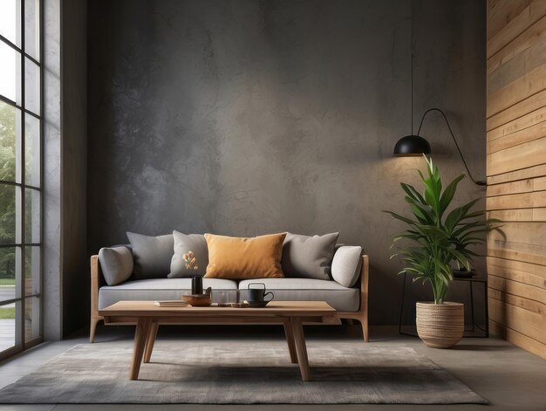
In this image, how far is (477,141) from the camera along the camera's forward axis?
222 inches

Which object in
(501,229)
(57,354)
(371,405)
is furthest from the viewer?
(501,229)

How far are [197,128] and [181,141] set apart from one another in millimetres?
181

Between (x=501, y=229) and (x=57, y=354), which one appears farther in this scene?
(x=501, y=229)

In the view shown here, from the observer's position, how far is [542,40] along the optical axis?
4301 millimetres

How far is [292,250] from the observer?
5.28m

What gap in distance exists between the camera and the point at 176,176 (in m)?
5.64

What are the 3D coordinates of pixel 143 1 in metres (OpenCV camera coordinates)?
(-1.15, -1.81, 5.68)

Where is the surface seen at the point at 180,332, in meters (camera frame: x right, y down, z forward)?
(-0.74, 1.02, 5.17)

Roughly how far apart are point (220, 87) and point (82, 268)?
1.97 m

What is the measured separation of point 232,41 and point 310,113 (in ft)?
3.08

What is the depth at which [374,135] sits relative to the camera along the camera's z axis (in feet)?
18.6

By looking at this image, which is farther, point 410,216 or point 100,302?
point 410,216

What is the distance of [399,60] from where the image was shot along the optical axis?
18.6 feet

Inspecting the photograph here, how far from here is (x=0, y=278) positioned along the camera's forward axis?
3953 mm

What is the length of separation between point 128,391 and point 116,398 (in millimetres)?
138

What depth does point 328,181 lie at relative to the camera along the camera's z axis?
5652 millimetres

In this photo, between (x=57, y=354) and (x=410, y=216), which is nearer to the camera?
(x=57, y=354)

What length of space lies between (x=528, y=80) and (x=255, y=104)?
228 cm

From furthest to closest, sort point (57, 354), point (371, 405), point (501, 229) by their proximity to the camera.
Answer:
point (501, 229), point (57, 354), point (371, 405)

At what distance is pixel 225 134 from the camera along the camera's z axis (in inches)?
223

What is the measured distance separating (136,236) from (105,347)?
3.45ft

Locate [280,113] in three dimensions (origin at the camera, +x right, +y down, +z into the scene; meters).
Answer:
(0.07, -0.82, 5.68)
